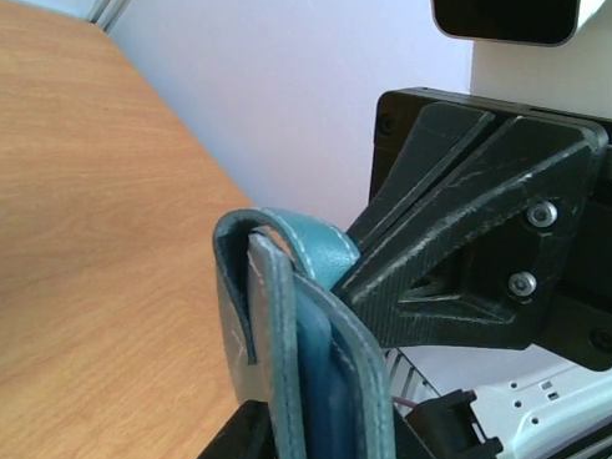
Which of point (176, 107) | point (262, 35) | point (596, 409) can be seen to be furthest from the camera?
point (176, 107)

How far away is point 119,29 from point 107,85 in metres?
0.19

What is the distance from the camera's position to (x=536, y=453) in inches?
15.95

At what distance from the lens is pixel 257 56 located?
0.75 m

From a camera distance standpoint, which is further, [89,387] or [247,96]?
[247,96]

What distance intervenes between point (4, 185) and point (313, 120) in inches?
16.92

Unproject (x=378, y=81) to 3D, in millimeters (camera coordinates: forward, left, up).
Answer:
(698, -103, 208)

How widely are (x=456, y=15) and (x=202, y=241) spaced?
1.604ft

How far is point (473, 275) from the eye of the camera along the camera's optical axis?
13.8cm

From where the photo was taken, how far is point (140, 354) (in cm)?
40.9

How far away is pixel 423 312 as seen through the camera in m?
0.11

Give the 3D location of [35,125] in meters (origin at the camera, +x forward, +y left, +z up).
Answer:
(0.517, 0.283, 0.108)

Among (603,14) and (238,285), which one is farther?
(603,14)

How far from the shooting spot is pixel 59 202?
1.528 ft

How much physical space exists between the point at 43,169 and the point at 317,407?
487 mm

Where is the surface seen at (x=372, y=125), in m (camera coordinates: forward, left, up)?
(0.711, -0.096, 0.149)

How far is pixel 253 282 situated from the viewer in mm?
95

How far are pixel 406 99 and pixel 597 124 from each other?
0.06 m

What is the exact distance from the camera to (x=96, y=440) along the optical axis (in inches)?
13.08

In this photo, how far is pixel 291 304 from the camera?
0.265 feet

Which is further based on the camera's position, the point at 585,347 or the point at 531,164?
the point at 585,347

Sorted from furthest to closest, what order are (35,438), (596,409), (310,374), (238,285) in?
(596,409)
(35,438)
(238,285)
(310,374)

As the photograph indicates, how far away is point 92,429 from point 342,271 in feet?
1.02
